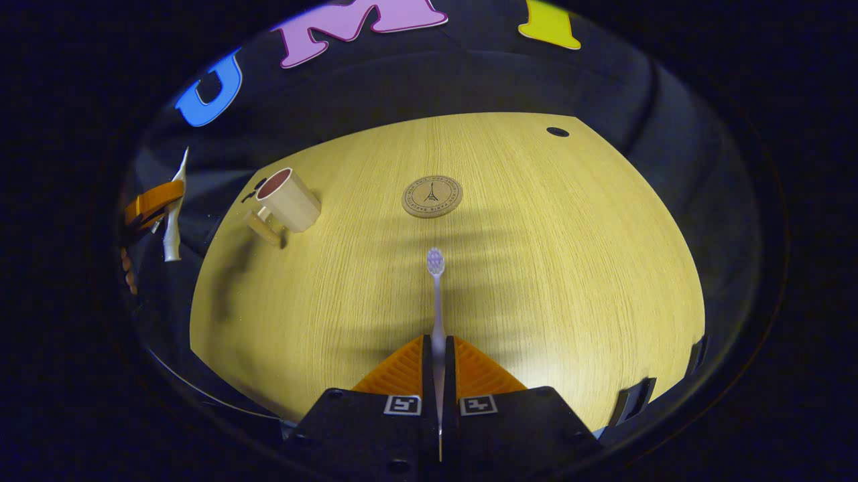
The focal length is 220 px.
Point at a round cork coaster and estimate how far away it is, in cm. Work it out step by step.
Pixel: (433, 193)
Opposite edges: (403, 196), (461, 196)
Size in pixels = 461 - 403 = 58 px
Actual size: about 8.7 cm
Distance from the camera = focal length * actual size / size in pixels = 220 * 8.7 / 58 = 33.0 cm
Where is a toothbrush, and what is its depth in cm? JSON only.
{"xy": [433, 258], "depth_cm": 21.4}
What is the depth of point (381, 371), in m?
0.094
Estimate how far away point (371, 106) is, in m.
0.424
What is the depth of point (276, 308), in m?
0.254
